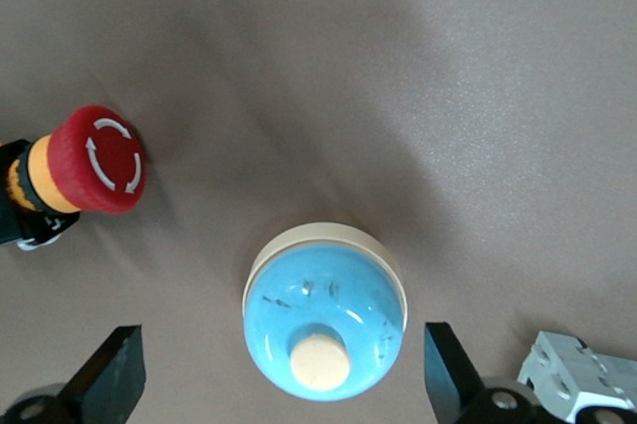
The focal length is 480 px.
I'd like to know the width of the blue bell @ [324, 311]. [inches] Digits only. 2.3
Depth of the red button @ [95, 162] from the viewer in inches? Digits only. 6.1
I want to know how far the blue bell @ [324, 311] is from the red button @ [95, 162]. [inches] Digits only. 3.5
